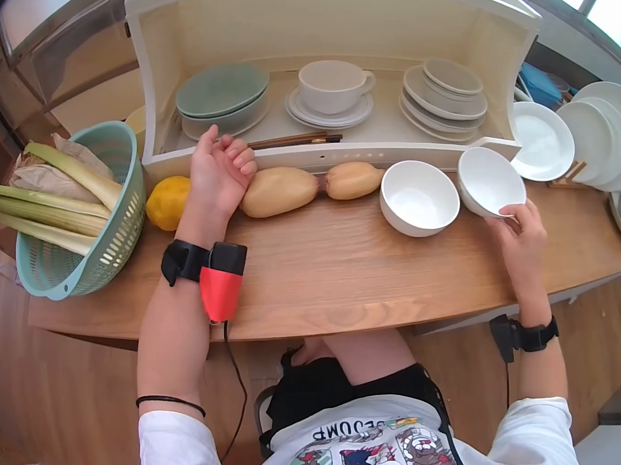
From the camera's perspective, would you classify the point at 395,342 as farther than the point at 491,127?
Yes

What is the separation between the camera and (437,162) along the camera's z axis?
1.188 ft

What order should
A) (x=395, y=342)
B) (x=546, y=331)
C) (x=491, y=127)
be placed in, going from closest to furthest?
(x=546, y=331), (x=491, y=127), (x=395, y=342)

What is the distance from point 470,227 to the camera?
351mm

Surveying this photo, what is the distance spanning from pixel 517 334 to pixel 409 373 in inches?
17.54

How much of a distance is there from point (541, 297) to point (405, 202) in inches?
8.86

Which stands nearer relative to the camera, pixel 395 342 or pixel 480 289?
pixel 480 289

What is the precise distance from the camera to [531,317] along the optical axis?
252 millimetres

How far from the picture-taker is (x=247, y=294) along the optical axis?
1.019 feet

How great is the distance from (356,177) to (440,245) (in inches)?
5.55

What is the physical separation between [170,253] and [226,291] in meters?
0.073

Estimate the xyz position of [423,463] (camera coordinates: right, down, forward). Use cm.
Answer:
(9.6, 21.9, 18.0)

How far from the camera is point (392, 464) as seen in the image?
0.182 m

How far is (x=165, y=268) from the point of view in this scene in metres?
0.262

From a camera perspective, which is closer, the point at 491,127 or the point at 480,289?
the point at 480,289

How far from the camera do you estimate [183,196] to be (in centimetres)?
30.5

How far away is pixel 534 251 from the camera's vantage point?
0.830 ft

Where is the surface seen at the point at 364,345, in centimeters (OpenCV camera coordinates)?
(9.7, 21.1, 48.4)

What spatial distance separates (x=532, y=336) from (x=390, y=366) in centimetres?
27.2

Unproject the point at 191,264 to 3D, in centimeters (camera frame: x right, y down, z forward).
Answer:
(-12.4, 3.1, 27.0)

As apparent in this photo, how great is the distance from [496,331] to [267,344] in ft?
2.725

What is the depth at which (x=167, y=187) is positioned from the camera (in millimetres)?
315

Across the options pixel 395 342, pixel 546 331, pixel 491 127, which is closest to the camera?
pixel 546 331
